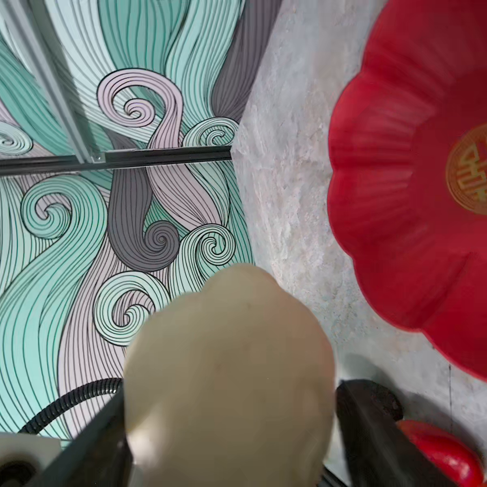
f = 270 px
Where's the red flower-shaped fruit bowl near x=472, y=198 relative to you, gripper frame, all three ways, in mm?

183 millimetres to the right, 19 millimetres up, 140 millimetres forward

